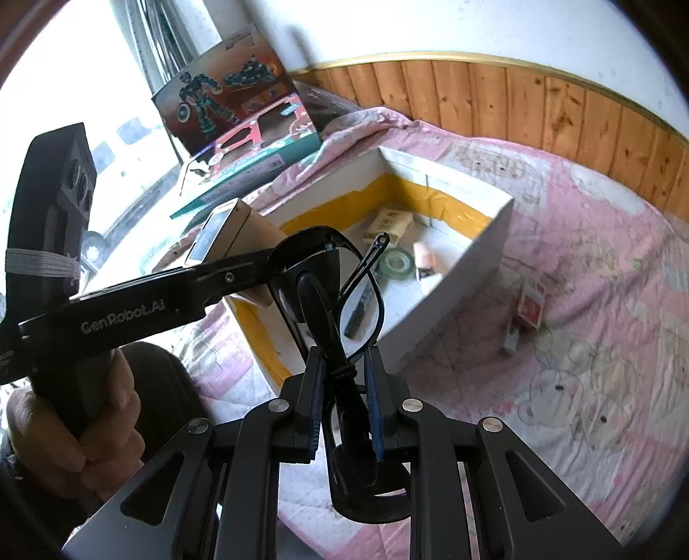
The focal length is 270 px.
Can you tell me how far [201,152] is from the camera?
2.496 ft

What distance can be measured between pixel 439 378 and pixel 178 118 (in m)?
1.043

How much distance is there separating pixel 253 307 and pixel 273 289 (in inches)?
10.97

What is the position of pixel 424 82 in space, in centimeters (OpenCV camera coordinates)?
(21.2, -51.8, 50.5)

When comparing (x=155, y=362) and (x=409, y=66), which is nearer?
(x=155, y=362)

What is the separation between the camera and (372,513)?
0.079 meters

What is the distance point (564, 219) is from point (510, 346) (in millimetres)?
287

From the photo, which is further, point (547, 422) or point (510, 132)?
point (510, 132)

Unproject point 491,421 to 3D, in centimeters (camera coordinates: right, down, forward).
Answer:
(4.7, 4.2, 6.5)

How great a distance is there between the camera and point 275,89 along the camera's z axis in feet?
2.246

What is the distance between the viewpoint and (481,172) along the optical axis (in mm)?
459

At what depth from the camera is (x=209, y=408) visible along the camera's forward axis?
321mm

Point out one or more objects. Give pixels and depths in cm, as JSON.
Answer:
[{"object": "red card pack", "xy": [531, 308], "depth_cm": 25.7}, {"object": "tin", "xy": [227, 233], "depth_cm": 13.0}, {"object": "tape roll", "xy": [398, 263], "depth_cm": 37.0}]

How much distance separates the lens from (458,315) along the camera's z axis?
12.08 inches

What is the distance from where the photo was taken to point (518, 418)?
213 mm

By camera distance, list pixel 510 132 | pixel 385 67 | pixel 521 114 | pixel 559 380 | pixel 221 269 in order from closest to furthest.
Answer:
pixel 221 269 < pixel 559 380 < pixel 521 114 < pixel 510 132 < pixel 385 67

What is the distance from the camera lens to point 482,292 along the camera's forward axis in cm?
31.5

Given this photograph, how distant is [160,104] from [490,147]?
3.372ft
